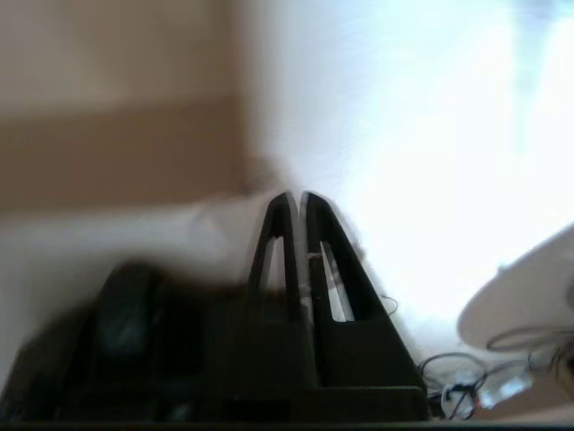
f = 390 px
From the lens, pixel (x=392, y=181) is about 472 mm away.
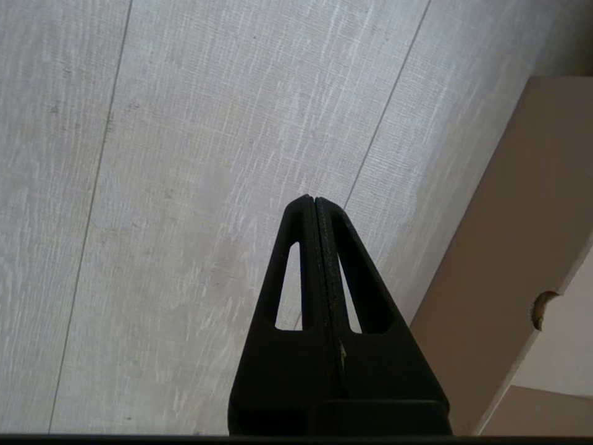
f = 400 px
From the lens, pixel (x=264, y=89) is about 312 mm away.
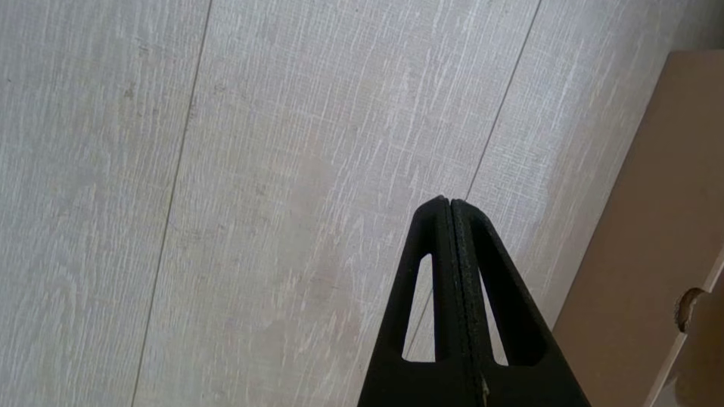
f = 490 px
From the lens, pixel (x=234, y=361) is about 407 mm away.
